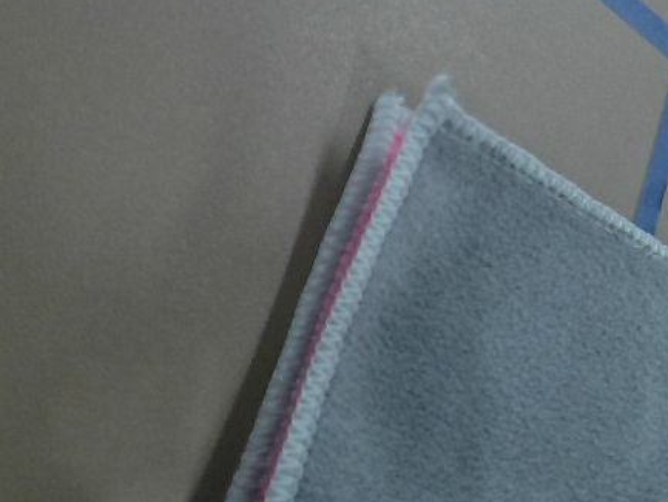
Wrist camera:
### What is the depth separation between the spot at pixel (226, 14) and the spot at pixel (645, 326), the farther of the two? [centimetres] Spell it out.
Six centimetres

